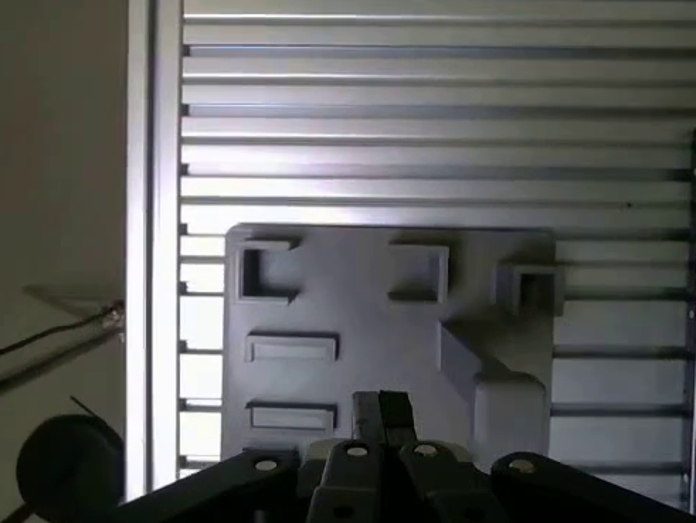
**Question:** Estimate the depth separation of point (73, 129) relative to point (644, 182). Measure in centimetres.
**Answer:** ~76.9 centimetres

**Question:** Checking: how far is the grey fixture plate near (390, 306) from my camera right now, in centimetres?
**Answer:** ~36.8 centimetres

**Question:** If you measured straight from the grey fixture plate near (390, 306) to point (600, 7) with a ruler, what would you get, in centimetres?
**Answer:** ~24.0 centimetres

**Question:** Would you say point (545, 277) sits under 60 centimetres away from the camera?
**Answer:** yep

**Question:** If I'm looking through this camera, how far away is point (19, 287), in centimetres?
**Answer:** ~116.6 centimetres

